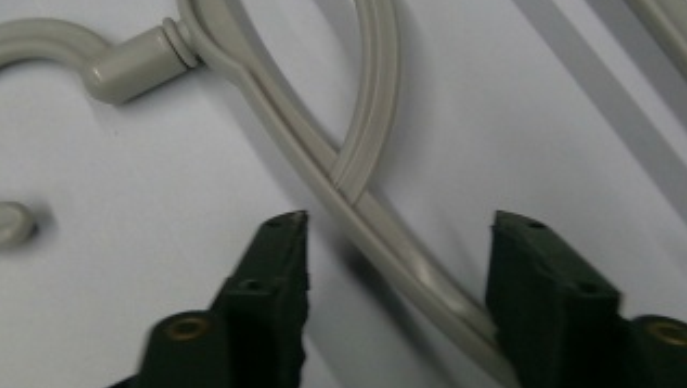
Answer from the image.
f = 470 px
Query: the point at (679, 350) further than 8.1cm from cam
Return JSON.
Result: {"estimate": false}
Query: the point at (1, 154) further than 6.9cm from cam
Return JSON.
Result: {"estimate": true}
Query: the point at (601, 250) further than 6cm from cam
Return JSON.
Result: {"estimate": true}
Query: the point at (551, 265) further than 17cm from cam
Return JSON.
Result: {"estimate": false}
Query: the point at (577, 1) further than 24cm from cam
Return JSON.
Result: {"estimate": false}
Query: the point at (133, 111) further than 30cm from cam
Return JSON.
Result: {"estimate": false}
